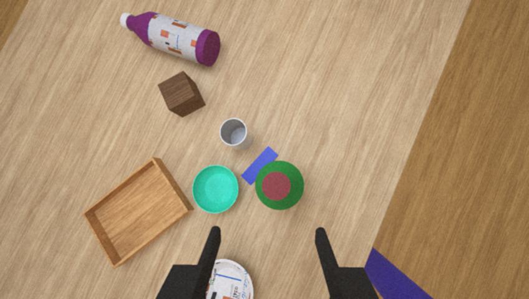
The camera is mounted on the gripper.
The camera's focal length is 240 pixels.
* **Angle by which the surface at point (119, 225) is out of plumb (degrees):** 90
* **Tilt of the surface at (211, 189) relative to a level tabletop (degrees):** 0
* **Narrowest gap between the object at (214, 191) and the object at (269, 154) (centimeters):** 1.3
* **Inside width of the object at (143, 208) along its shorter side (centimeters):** 10.9
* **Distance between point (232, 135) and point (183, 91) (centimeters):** 11.2
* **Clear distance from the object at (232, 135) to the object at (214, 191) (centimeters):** 3.6
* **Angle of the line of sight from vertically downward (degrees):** 11
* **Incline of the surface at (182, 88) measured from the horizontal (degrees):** 0
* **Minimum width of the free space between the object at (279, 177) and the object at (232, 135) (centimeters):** 5.8
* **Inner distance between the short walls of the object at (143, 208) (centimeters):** 15.6
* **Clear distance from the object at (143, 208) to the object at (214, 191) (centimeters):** 1.9
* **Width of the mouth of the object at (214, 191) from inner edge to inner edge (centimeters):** 7.8
